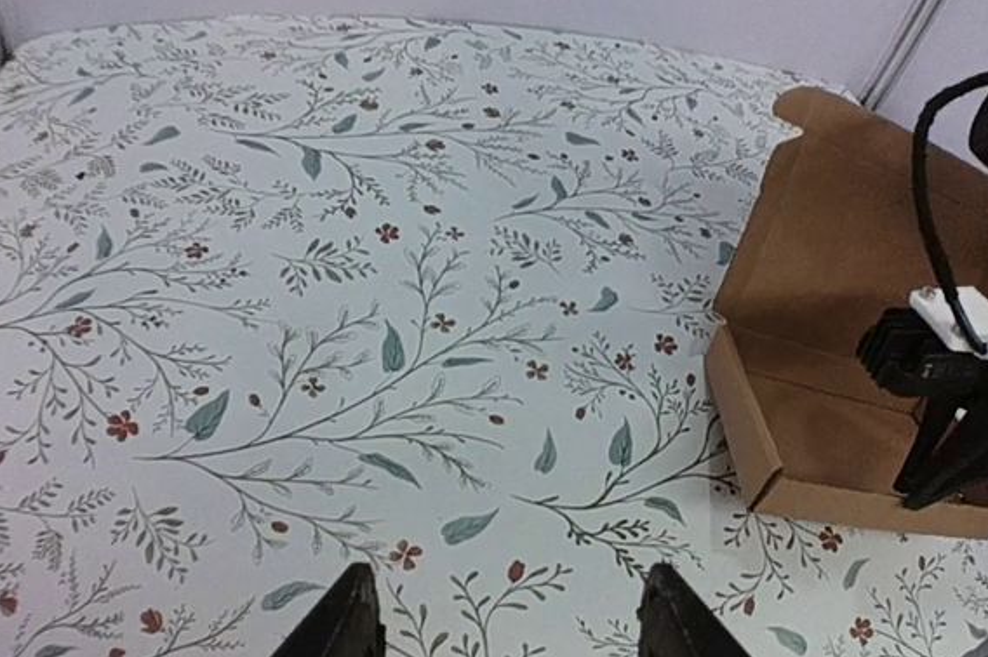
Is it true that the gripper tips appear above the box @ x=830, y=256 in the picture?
No.
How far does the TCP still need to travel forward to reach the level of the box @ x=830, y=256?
24.2cm.
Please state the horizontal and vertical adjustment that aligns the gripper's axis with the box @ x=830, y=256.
Right: 19.3cm and down: 3.1cm.
